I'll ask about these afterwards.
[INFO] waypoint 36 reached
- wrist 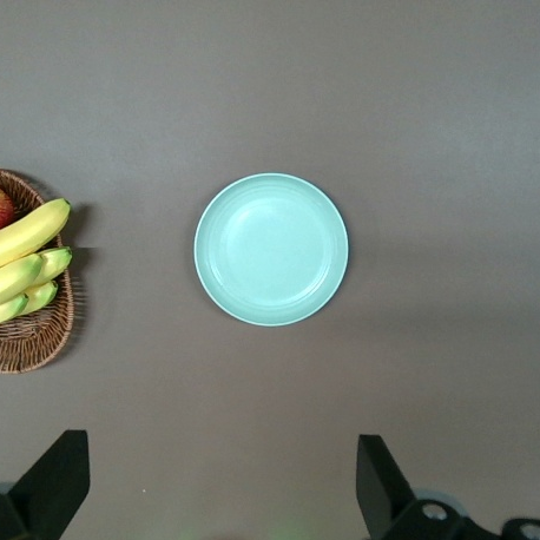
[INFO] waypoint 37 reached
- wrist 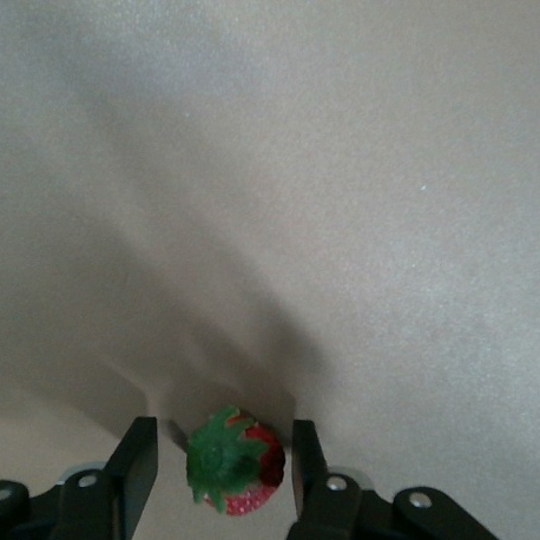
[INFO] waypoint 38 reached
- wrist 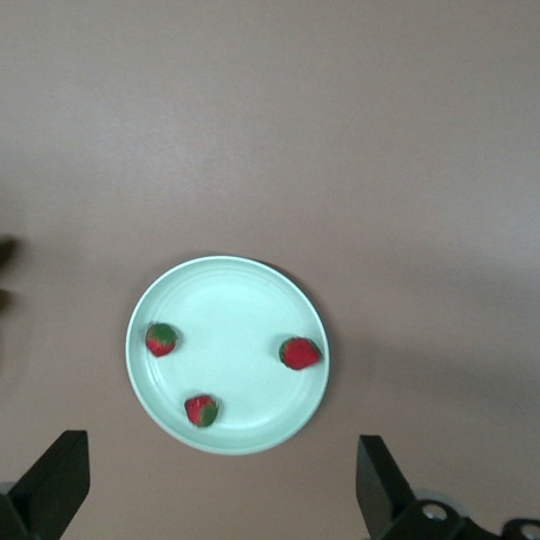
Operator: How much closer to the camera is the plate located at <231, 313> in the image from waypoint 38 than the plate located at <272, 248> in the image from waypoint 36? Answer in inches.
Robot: 6.1in.
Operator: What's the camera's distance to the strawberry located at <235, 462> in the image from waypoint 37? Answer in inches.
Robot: 5.6in.
